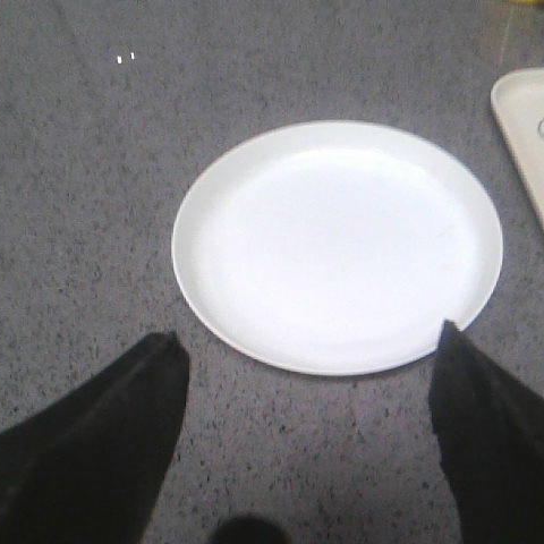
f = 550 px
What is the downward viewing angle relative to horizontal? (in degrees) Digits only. 53
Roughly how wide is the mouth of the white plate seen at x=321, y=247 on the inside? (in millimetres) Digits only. 172
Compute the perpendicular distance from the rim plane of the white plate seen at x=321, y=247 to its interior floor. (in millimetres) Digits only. 17
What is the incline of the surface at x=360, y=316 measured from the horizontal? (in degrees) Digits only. 2
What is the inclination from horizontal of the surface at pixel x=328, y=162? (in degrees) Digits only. 19
